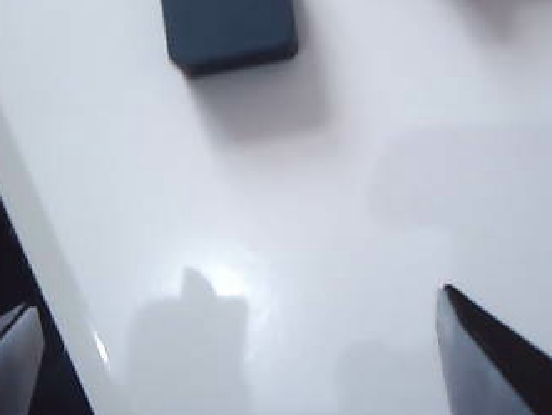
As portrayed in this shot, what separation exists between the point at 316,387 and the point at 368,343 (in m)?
0.02

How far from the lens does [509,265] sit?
0.20 m

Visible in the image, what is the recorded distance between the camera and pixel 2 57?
21.5cm

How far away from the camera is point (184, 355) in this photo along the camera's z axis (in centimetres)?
21.1

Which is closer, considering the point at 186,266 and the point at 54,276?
the point at 186,266

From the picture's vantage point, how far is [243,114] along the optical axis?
206mm

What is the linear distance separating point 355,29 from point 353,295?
72mm

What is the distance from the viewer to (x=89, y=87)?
0.21m

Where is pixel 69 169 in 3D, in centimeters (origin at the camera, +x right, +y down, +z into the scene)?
(-5.7, -1.1, 21.2)

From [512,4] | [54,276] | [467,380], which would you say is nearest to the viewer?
[467,380]

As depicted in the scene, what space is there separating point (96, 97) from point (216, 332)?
73 millimetres

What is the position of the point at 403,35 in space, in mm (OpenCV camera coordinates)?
(34, -46, 202)

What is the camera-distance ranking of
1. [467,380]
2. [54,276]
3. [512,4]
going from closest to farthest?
[467,380] → [512,4] → [54,276]

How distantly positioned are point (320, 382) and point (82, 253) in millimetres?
74

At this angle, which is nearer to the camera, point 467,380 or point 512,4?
point 467,380

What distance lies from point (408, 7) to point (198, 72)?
0.06m

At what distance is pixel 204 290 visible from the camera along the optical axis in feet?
0.69

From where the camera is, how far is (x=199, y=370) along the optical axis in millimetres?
211

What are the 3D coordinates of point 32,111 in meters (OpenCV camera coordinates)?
(-0.068, -0.027, 0.214)

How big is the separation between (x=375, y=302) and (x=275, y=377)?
3.4cm

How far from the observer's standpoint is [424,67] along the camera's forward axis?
0.20 meters

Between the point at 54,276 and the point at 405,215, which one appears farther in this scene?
the point at 54,276

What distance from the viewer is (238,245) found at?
20.7 centimetres
